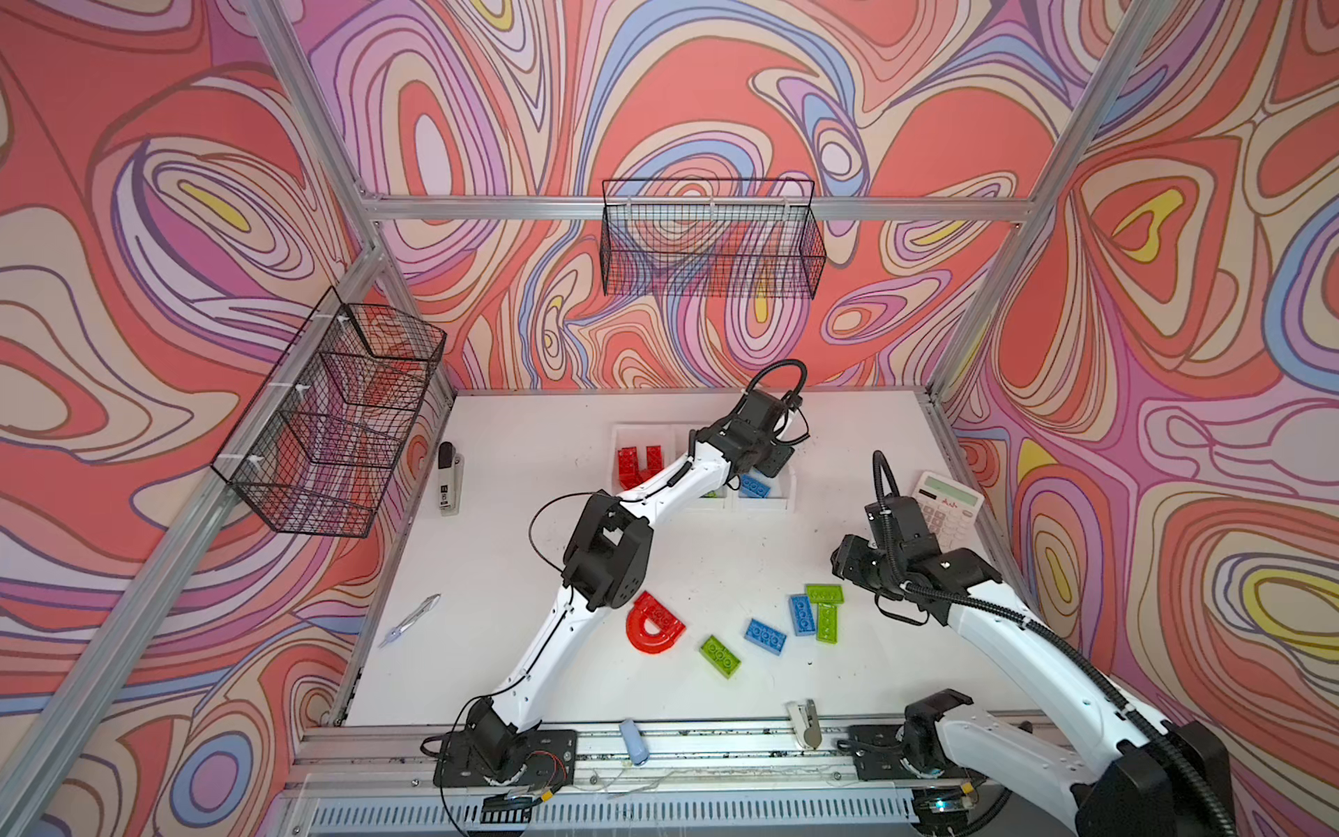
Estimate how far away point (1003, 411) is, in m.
1.042
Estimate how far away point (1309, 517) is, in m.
0.537
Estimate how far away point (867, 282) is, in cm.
107.6
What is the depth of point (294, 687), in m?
0.755
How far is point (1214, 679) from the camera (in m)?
0.631
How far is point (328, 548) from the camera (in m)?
0.847
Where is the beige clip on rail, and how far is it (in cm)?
(807, 730), 75.3 cm
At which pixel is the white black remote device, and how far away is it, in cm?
(450, 464), 104.1 cm
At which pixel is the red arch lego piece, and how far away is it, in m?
(651, 628), 0.865 m
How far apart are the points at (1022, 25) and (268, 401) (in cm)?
120.6
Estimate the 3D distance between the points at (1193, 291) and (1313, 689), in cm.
46.8
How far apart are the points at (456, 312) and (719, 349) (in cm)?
59.2
